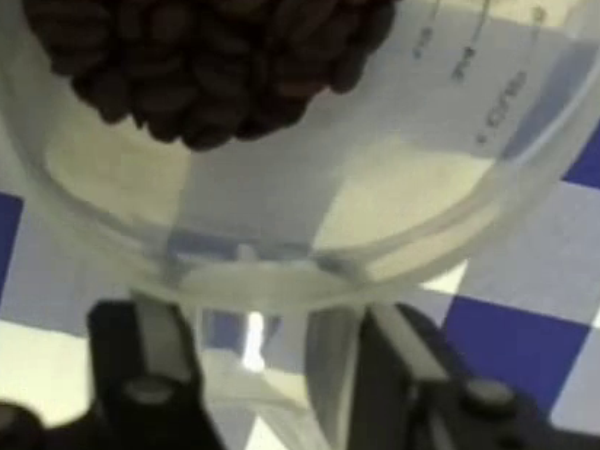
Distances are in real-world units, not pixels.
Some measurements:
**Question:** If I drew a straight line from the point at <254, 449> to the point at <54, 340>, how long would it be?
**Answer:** about 3.0 in

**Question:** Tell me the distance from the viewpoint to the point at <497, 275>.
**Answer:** about 13.6 in

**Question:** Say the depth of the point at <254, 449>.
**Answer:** about 13.8 in

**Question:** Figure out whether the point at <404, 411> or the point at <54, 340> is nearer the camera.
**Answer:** the point at <404, 411>

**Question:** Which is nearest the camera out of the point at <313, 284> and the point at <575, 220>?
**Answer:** the point at <313, 284>

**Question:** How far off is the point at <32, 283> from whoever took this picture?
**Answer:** about 12.5 in

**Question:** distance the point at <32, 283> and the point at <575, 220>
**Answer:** about 6.4 in

